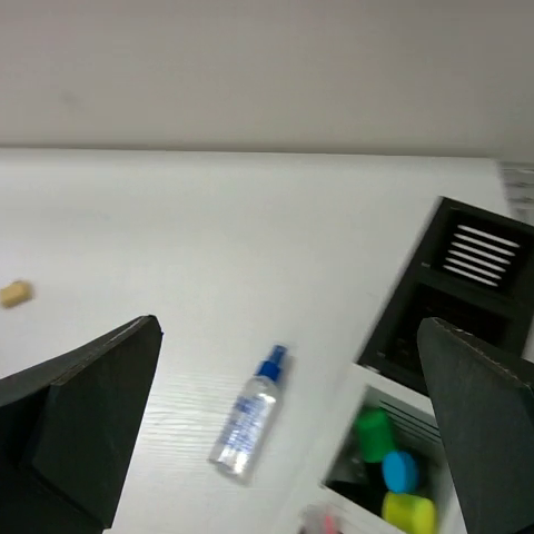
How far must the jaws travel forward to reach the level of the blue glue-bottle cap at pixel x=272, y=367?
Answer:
125mm
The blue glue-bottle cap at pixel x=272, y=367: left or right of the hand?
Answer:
Left
